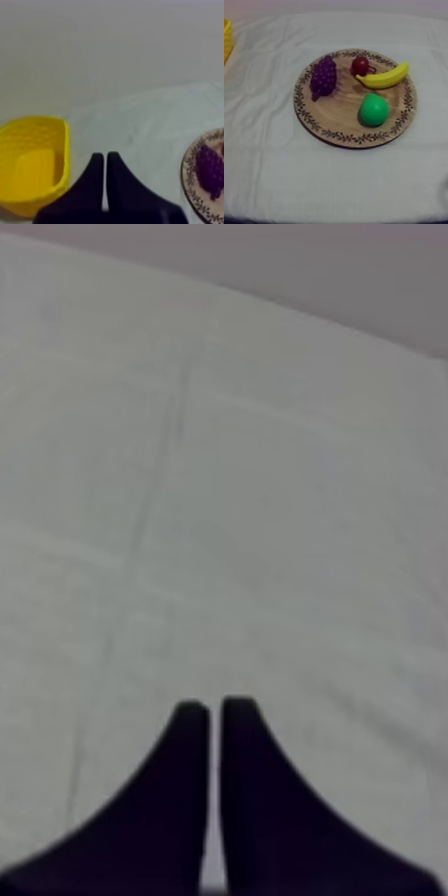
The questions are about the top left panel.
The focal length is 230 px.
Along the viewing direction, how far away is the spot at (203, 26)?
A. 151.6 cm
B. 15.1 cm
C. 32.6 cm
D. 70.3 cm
D.
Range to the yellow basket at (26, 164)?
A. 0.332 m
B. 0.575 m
B.
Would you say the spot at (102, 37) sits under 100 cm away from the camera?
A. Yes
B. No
A.
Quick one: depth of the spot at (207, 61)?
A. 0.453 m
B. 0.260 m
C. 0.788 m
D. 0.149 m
C.
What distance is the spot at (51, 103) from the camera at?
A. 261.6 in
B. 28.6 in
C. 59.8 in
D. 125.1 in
B.
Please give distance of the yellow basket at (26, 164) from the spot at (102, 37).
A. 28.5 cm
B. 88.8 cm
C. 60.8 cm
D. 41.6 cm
D.
